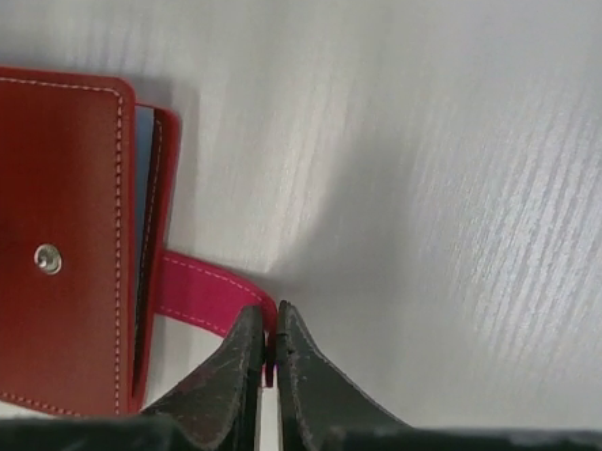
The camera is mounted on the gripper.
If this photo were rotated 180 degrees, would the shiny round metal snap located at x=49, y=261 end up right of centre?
yes
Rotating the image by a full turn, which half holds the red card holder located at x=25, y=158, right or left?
left
